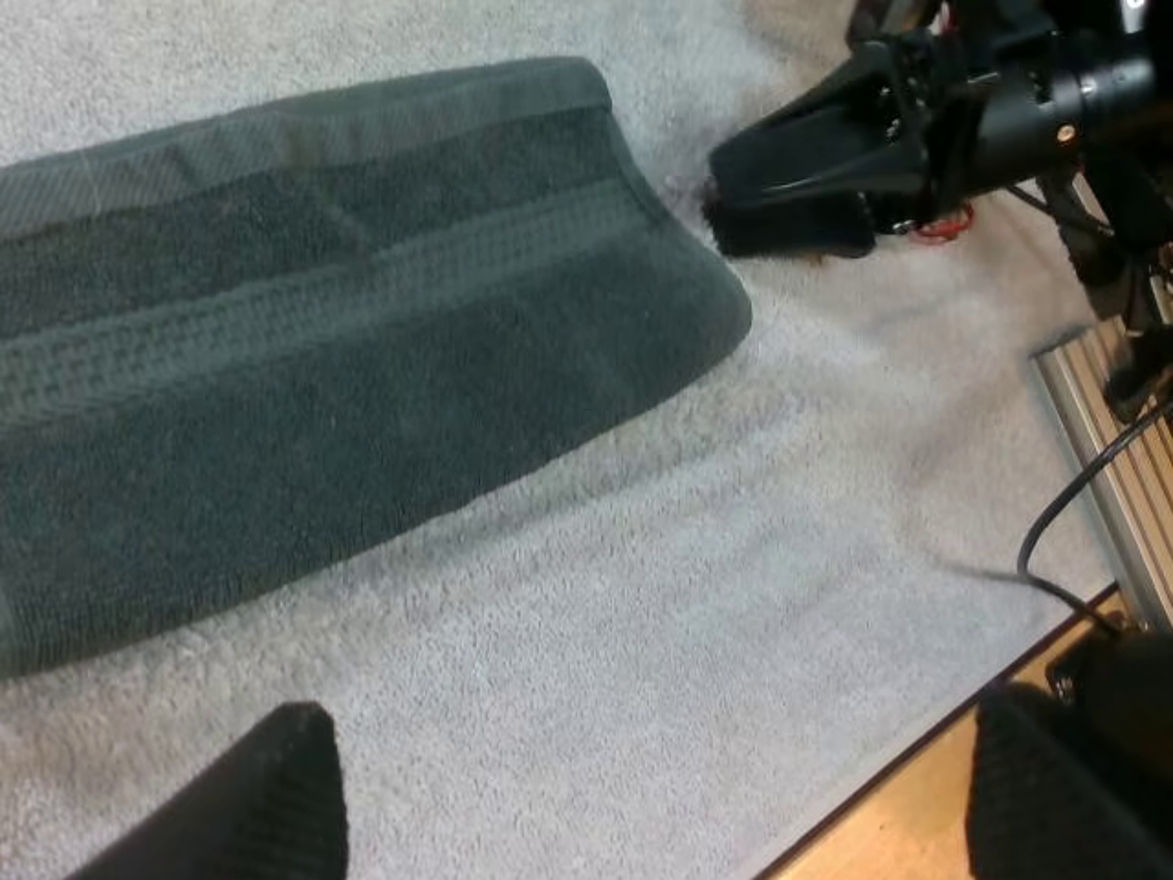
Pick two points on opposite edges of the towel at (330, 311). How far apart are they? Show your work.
Real size ≈ 14.9 cm
Edge pixels: (278, 102), (387, 539)
Apparent size = sqrt((387 - 278)^2 + (539 - 102)^2) = 450 px
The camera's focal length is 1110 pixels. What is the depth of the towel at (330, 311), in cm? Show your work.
Depth = focal length * real size / apparent size = 1110 * 14.9 / 450 = 36.8 cm
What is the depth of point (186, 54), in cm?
35.6
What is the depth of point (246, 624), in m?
0.322
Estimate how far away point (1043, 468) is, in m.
0.556
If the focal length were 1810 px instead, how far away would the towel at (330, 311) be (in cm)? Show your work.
Depth = focal length * real size / apparent size = 1810 * 14.9 / 450 = 59.9 cm
